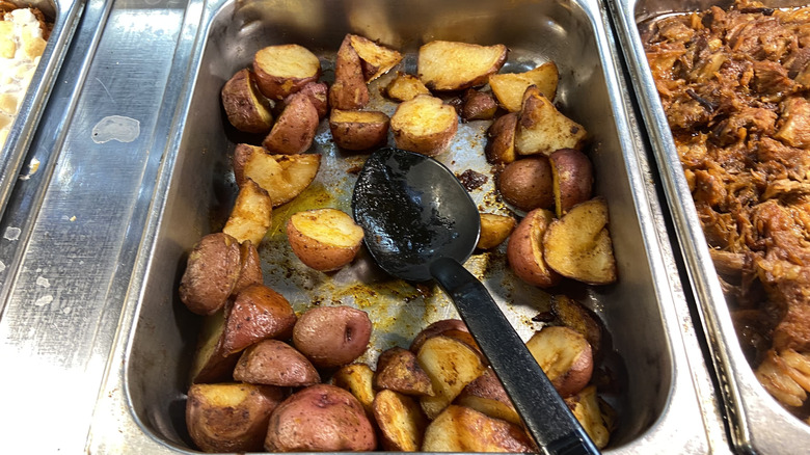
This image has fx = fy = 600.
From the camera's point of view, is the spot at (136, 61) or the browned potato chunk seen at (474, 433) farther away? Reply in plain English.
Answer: Of the browned potato chunk seen at (474, 433) and the spot at (136, 61), the more distant from the viewpoint is the spot at (136, 61).
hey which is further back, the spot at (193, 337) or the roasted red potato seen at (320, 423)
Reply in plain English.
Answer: Checking the spot at (193, 337) against the roasted red potato seen at (320, 423), the farther from the camera turns out to be the spot at (193, 337).
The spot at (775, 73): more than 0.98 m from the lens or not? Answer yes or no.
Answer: No.
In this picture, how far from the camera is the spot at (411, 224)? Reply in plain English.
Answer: The camera is separated from the spot at (411, 224) by 0.394 m.
